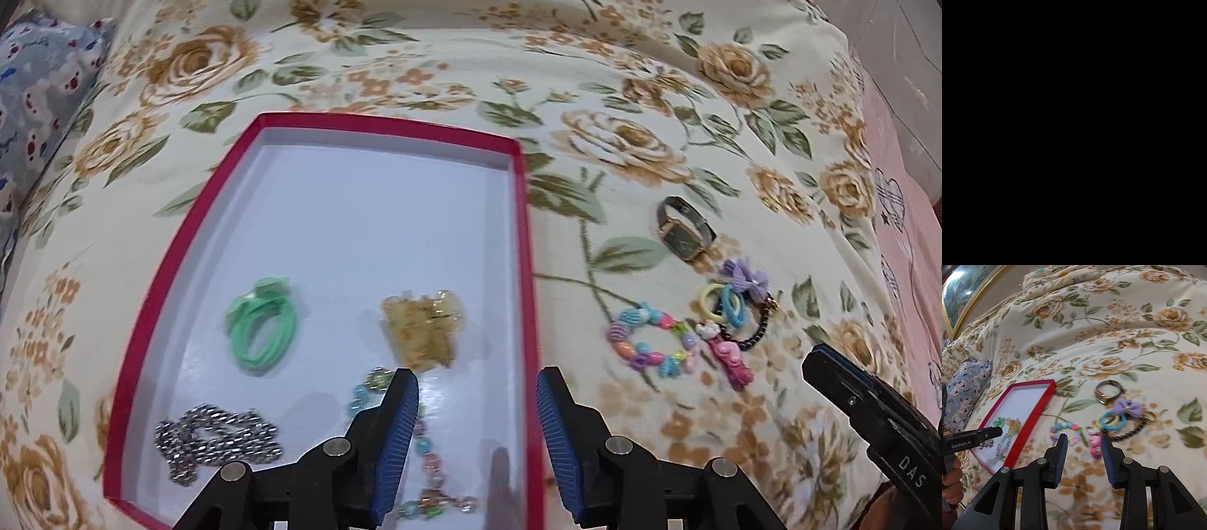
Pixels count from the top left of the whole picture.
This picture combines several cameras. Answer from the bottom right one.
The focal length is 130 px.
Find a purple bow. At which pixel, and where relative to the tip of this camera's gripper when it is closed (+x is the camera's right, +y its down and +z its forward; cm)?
[1129, 407], offset (7.9, -2.8, 6.3)

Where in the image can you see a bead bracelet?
(1064, 430)

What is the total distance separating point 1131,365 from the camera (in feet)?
0.993

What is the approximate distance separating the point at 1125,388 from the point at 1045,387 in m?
0.240

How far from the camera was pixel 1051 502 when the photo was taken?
12.4 centimetres

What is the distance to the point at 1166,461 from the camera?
11.4 centimetres

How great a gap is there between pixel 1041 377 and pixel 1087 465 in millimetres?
388

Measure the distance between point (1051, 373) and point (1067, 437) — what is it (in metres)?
0.367

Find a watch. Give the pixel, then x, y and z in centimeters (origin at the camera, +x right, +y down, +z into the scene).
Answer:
(1107, 391), at (7.3, -1.3, 26.7)

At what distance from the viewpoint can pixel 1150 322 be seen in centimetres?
39.0

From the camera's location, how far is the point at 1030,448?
228 mm

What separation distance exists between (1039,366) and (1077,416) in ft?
1.309

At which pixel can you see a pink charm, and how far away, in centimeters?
(1095, 445), 17.3 centimeters

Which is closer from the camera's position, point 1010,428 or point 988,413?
point 1010,428

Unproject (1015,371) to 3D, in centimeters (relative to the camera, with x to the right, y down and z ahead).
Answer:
(-33.4, -15.1, 64.1)

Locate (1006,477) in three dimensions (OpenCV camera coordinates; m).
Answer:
(-0.043, 0.048, 0.058)

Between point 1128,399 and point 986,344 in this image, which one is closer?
point 1128,399

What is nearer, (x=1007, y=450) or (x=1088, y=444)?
(x=1088, y=444)

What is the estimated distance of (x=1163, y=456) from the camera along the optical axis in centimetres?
12.1

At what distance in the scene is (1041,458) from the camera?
7.8 cm

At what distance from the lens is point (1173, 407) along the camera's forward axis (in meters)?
0.169
